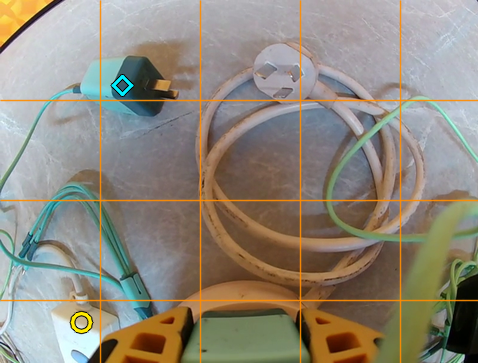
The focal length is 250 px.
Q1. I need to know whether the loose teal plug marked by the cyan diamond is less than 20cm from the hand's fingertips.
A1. Yep

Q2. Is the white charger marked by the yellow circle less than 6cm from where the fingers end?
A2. Nope

